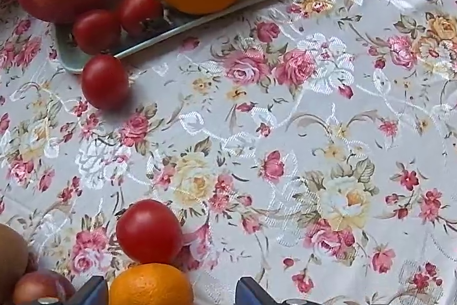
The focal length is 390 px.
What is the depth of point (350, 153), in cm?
19.6
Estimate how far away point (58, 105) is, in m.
0.26
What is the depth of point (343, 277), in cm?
18.0
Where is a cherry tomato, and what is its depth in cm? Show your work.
Pixel: (147, 230)
Edge pixels: (116, 231), (181, 231)
Span in the image = 181 - 116 = 65 px
Real span ≈ 3.3 cm
Distance from the camera = focal length · real span / span in the image = 390 · 3.3 / 65 = 19.8 cm
